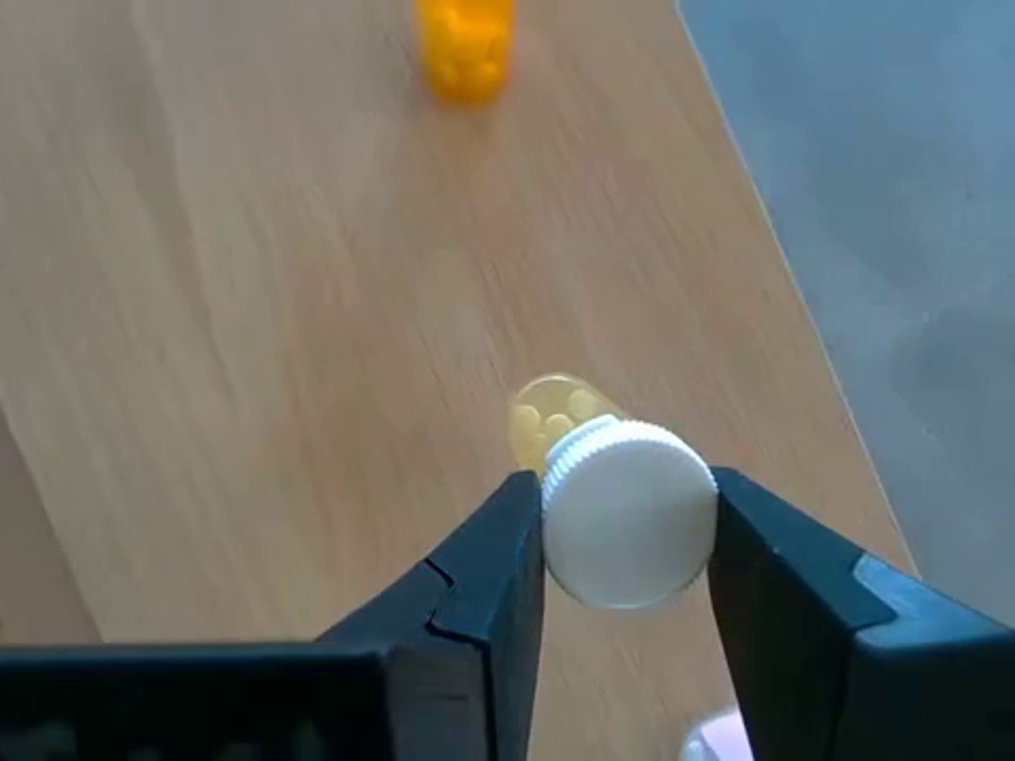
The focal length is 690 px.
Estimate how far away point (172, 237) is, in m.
0.164
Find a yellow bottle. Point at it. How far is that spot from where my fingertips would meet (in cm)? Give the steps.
Where the fingertips would meet: pixel (630, 497), depth ≈ 10.9 cm
Yellow bottle: pixel (462, 49), depth ≈ 15.6 cm
Ahead = object depth − fingertip depth = 15.6 − 10.9 = 4.7 cm
Right of the fingertips ≈ -3.4 cm
Down from the fingertips ≈ -9.4 cm
Distance = √(ahead² + right² + down²) = √(4.7² + (-3.4)² + (-9.4)²) = 11.0 cm
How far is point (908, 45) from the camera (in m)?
1.288
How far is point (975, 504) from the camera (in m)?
1.266
